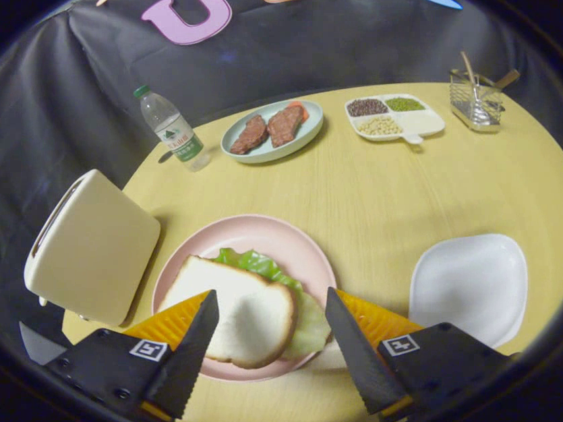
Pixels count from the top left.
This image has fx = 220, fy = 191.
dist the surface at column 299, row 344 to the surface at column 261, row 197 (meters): 0.23
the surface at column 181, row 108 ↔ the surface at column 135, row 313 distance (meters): 0.76
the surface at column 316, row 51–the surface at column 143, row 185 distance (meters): 0.66
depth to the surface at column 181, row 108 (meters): 0.67
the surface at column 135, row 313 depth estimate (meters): 0.24
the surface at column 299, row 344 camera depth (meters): 0.15
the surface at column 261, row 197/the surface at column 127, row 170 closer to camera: surface at column 261, row 197
